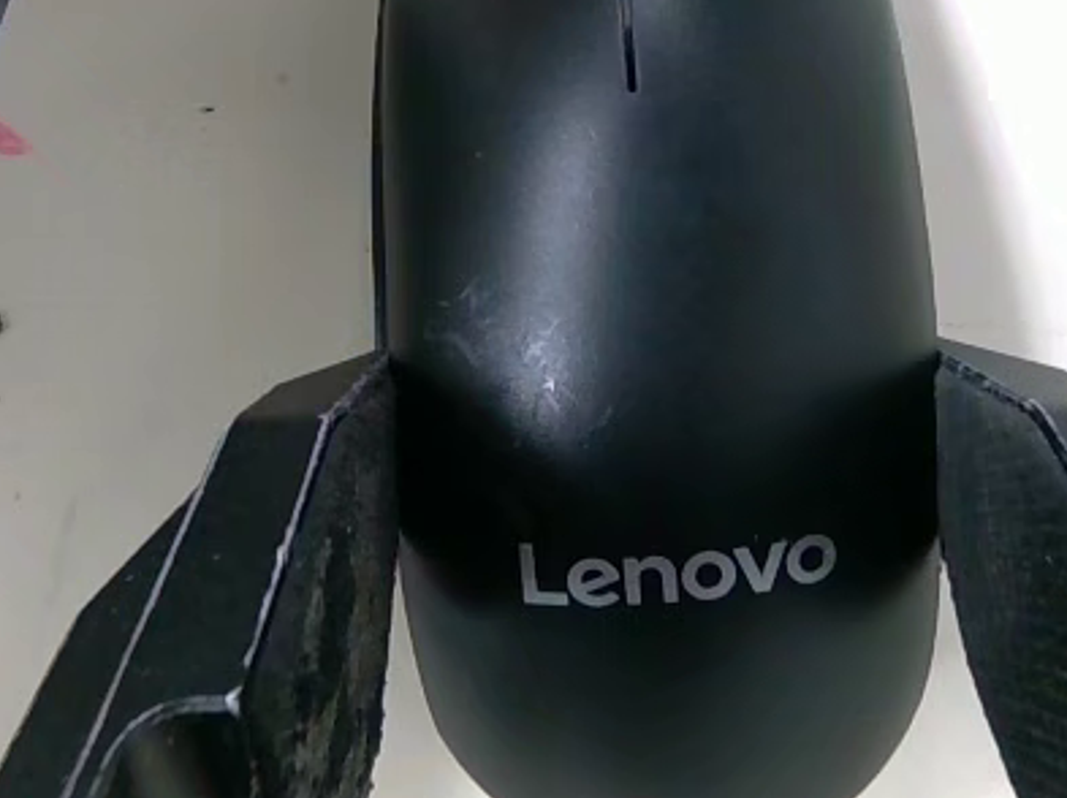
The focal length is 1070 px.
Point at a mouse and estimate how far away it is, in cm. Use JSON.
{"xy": [652, 278], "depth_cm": 8.8}
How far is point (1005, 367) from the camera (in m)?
0.088
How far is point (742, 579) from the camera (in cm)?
8.4
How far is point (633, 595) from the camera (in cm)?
8.3
